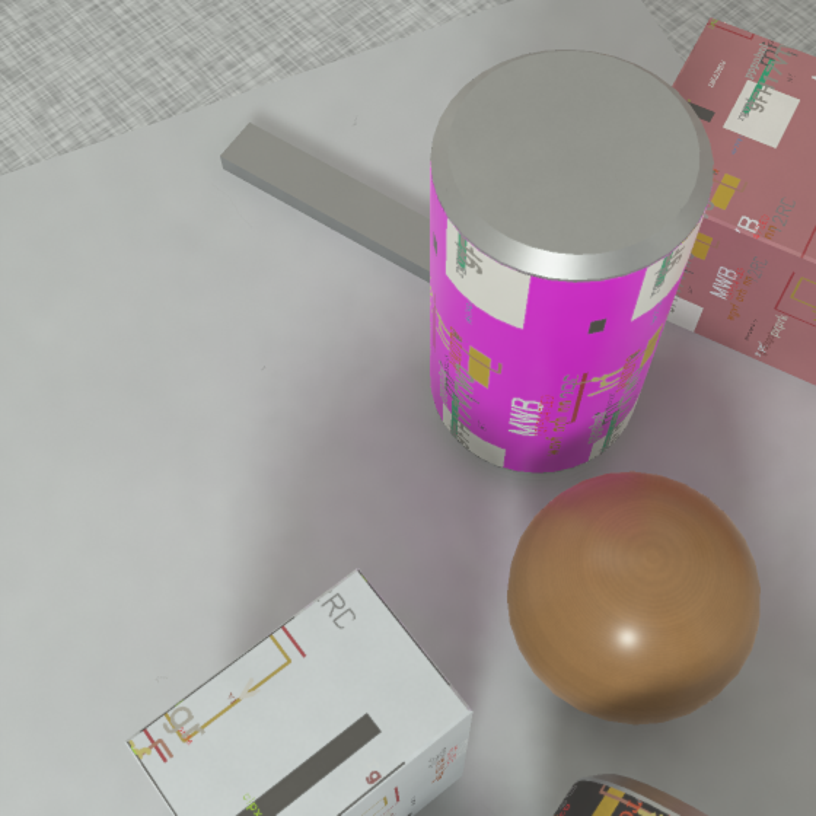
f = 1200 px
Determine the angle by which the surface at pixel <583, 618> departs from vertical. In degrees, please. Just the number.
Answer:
53
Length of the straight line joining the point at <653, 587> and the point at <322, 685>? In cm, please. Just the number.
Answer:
8.6
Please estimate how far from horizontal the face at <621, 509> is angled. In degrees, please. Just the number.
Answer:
26
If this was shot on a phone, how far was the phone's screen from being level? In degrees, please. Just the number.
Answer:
25
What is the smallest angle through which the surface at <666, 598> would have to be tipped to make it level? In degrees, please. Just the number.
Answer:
20
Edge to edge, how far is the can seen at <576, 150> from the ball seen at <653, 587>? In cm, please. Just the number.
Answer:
1.7
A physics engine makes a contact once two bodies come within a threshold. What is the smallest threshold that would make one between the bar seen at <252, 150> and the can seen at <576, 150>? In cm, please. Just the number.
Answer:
1.1
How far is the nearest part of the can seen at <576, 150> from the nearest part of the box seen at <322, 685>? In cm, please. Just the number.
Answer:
7.0
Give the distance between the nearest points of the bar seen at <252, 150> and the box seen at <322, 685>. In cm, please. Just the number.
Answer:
12.7
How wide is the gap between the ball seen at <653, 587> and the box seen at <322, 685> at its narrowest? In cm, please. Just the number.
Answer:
2.8
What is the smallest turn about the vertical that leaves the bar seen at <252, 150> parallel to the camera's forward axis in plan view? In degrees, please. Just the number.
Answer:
55
